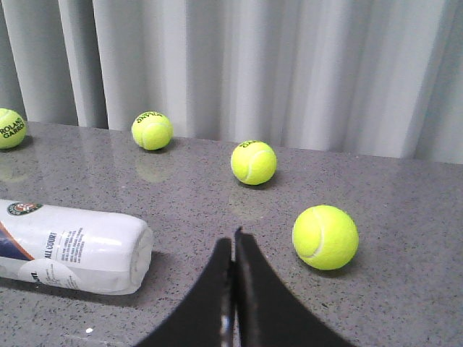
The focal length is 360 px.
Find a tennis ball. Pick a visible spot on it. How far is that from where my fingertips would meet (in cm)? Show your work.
Where the fingertips would meet: pixel (238, 262), depth: about 11.7 cm
Tennis ball: pixel (325, 236), depth: about 35.1 cm
Ahead = object depth - fingertip depth = 35.1 - 11.7 = 23.4 cm
Right of the fingertips: about 9.2 cm
Down from the fingertips: about 3.8 cm
Distance = sqrt(ahead^2 + right^2 + down^2) = sqrt(23.4^2 + 9.2^2 + 3.8^2) = 25.4 cm
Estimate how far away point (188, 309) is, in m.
0.074
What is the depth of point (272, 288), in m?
0.081
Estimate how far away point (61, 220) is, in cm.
32.5
